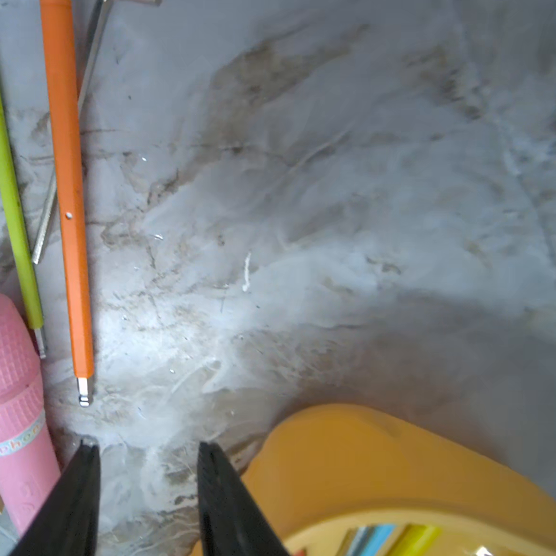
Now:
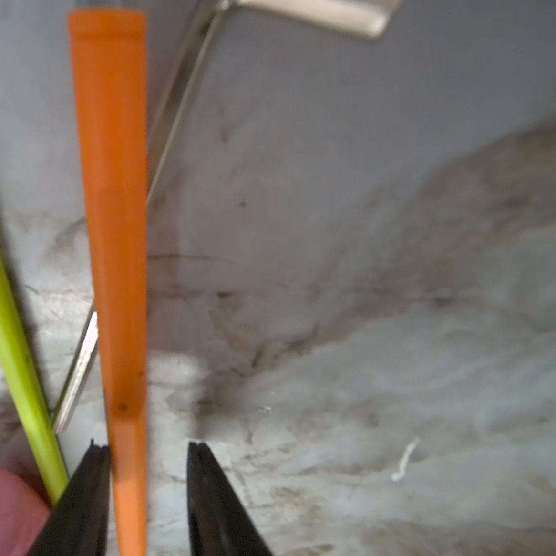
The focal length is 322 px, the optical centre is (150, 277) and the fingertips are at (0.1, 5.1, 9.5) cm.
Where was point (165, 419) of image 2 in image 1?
[101, 252]
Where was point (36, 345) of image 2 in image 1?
[24, 199]
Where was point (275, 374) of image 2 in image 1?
[160, 208]
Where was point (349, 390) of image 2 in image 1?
[203, 217]
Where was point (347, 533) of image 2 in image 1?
[227, 347]
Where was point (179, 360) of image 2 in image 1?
[106, 202]
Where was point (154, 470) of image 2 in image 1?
[97, 299]
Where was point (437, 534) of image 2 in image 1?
[283, 340]
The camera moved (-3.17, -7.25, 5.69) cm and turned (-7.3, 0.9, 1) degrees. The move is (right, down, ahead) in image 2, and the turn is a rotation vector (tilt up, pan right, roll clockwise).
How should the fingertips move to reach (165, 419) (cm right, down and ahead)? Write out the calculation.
Match in image 1: (101, 252)
Lens distortion: small
Corrected for the turn = (101, 252) rotated by (7.3, -0.9, -1) degrees = (94, 211)
Parallax in y = 211 - 419 = -208 px
Pixels from centre = 211 - 277 = -66 px
Depth = (focal length × move down - pixels from centre × move ahead) / parallax = (322 × (-7.25) - (-66) × 5.69) / (-208) = (-2334.5 - (-375.54)) / (-208) = -1958.96 / (-208) = 9.4 cm
Right of the camera ≈ 0.4 cm
Down from the camera ≈ 3.8 cm
Offset = (right, down, depth) - fingertips = (0.4, 3.8, 9.4) - (0.1, 5.1, 9.5) = (0.3, -1.3, -0.1) cm
Between the fingers? maybe
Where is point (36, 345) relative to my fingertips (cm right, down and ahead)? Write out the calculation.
Match in image 1: (24, 199)
Lens distortion: small
Corrected for the turn = (24, 199) rotated by (7.3, -0.9, -1) degrees = (11, 156)
Parallax in y = 156 - 345 = -189 px
Pixels from centre = 156 - 277 = -121 px
Depth = (focal length × move down - pixels from centre × move ahead) / parallax = (322 × (-7.25) - (-121) × 5.69) / (-189) = (-2334.5 - (-688.49)) / (-189) = -1646.01 / (-189) = 8.7 cm
Right of the camera = (x - centre x) × depth / focal length = (36 - 150) × 8.7 / 322 = -3.1 cm
Down from the camera = (y - centre y) × depth / focal length = (345 - 277) × 8.7 / 322 = 1.8 cm
Offset = (right, down, depth) - fingertips = (-3.1, 1.8, 8.7) - (0.1, 5.1, 9.5) = (-3.2, -3.3, -0.8) cm
Between the fingers? no
